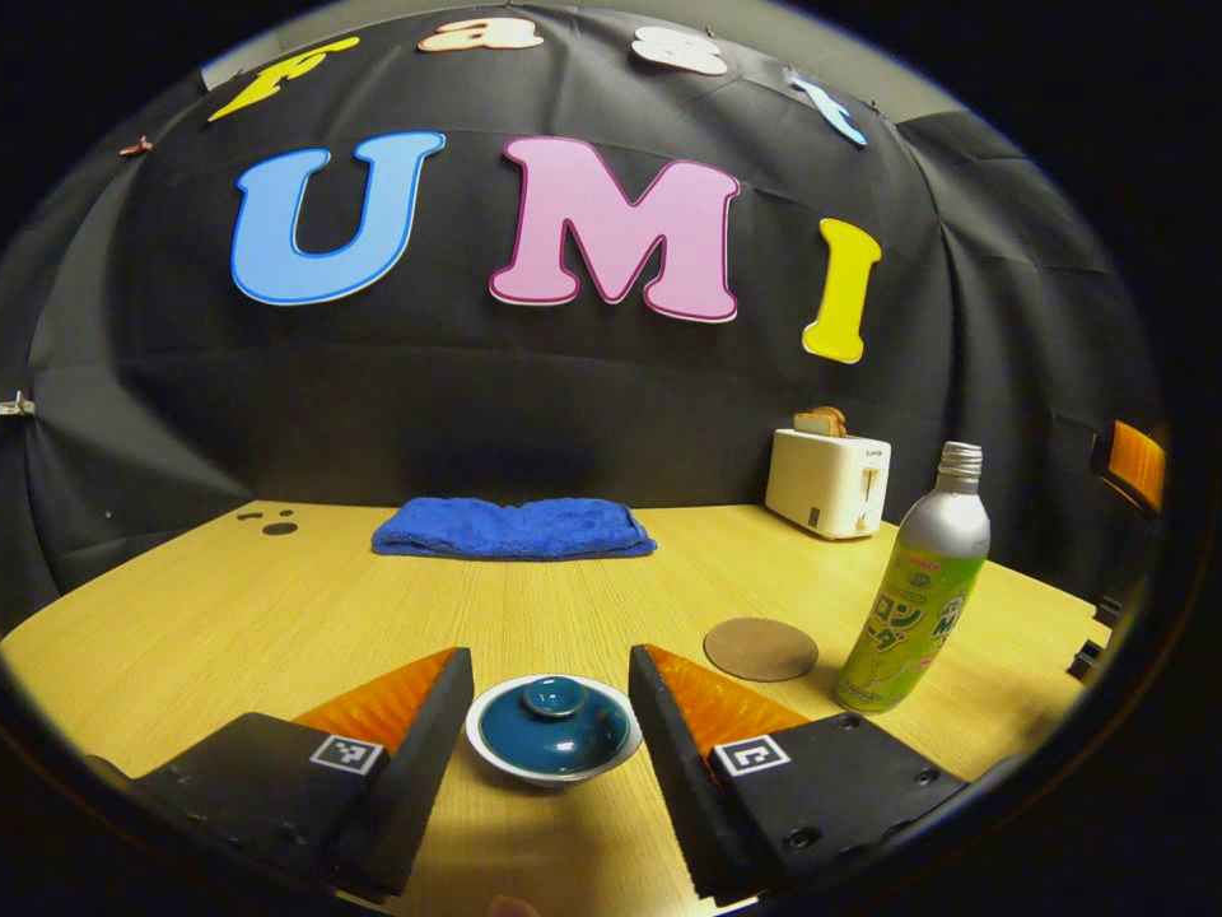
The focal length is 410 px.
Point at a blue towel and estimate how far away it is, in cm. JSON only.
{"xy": [550, 530], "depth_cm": 53.5}
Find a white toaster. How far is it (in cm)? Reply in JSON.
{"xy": [828, 469], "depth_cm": 54.8}
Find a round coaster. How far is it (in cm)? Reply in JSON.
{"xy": [760, 647], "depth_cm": 26.4}
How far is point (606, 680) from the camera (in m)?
0.245
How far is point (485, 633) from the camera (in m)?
0.306
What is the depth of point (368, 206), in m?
0.432
